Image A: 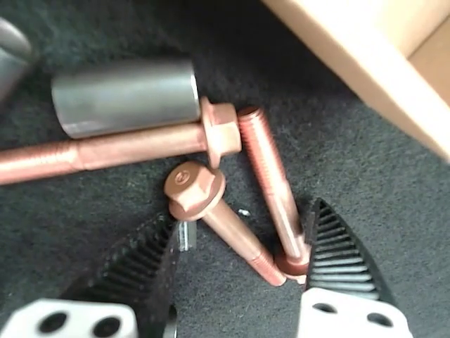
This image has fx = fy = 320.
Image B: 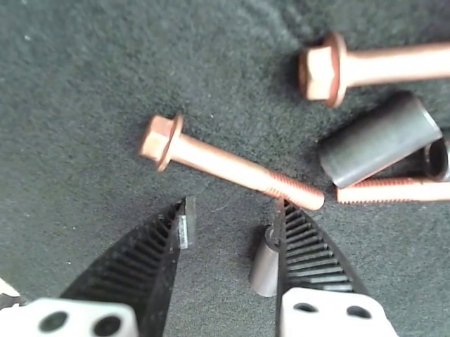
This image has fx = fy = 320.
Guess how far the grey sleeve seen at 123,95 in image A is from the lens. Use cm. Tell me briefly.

Depth: 8.9 centimeters.

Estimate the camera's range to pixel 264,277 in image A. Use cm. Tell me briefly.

That's 14.4 centimeters.

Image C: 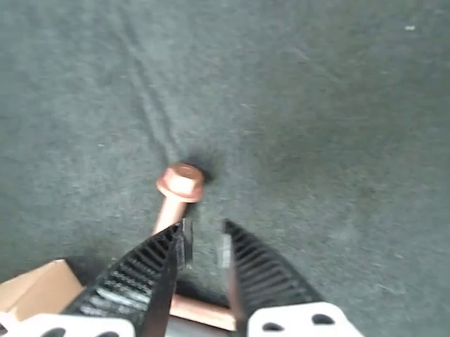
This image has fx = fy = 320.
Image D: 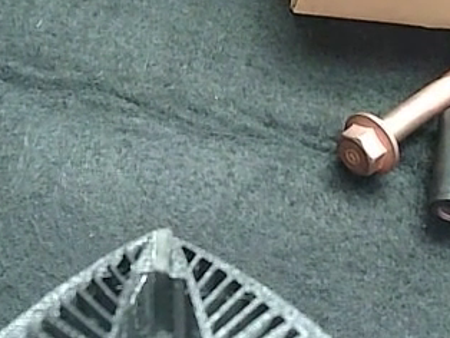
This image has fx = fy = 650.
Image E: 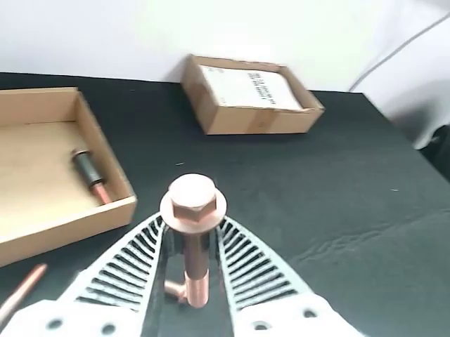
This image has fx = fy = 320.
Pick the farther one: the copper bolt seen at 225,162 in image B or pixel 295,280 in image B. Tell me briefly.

Looks like the copper bolt seen at 225,162 in image B.

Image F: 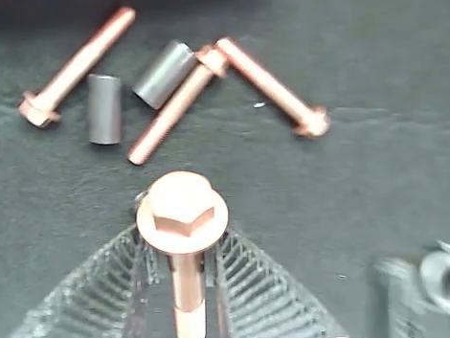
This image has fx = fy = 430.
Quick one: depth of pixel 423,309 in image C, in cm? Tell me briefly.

I'd say 17.7 centimeters.

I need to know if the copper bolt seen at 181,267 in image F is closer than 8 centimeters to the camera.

No

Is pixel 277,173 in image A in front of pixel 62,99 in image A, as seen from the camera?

No

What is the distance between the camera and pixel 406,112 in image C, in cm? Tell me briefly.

Depth: 13.7 centimeters.

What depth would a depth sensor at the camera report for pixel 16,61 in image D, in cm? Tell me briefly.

Pixel 16,61 in image D sits about 21.3 centimeters away.

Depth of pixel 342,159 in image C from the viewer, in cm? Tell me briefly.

Approximately 14.9 centimeters.

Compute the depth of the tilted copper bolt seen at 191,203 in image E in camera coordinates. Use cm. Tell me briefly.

Looks like 10.5 centimeters.

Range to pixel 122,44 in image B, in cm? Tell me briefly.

About 9.8 centimeters.

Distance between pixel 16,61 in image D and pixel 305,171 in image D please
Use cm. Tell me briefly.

roughly 10.1 centimeters

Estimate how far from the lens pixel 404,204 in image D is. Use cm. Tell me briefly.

The depth is 21.5 centimeters.

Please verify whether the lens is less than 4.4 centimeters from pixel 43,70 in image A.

No

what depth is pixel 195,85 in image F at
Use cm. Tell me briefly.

21.2 centimeters or so.

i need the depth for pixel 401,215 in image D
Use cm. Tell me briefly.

Approximately 21.3 centimeters.

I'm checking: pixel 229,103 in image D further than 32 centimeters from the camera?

No

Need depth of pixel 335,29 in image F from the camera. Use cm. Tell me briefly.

Pixel 335,29 in image F sits about 22.6 centimeters away.

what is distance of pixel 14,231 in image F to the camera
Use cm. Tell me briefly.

The camera is 22.6 centimeters from pixel 14,231 in image F.

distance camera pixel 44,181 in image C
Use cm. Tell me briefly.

About 18.4 centimeters from the camera.

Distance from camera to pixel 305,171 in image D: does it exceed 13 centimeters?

Yes

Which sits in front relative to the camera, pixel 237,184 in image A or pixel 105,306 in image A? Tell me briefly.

That would be pixel 105,306 in image A.

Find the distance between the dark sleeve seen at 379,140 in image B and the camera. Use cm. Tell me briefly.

The camera is 9.2 centimeters from the dark sleeve seen at 379,140 in image B.

